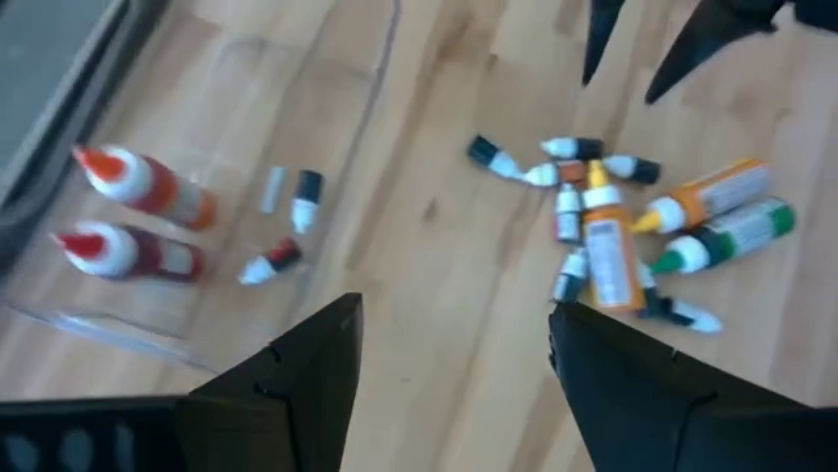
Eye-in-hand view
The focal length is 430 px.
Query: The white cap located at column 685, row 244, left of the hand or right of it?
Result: Right.
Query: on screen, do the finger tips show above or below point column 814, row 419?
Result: Above.
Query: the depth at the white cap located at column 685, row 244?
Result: Approx. 0.362 m.
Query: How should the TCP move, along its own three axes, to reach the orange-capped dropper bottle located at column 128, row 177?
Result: 0.183 m left / 0.006 m up / 0.147 m forward.
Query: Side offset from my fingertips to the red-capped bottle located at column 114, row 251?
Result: 0.187 m left.
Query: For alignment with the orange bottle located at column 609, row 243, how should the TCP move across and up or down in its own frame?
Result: 0.145 m right / 0.068 m down.
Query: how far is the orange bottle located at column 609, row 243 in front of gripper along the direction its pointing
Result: Approx. 0.235 m.
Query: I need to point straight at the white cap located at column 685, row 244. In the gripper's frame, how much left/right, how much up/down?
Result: 0.215 m right / 0.072 m down.
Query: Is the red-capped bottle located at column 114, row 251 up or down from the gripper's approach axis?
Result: Down.
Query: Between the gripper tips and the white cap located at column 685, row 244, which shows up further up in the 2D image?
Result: The white cap located at column 685, row 244.
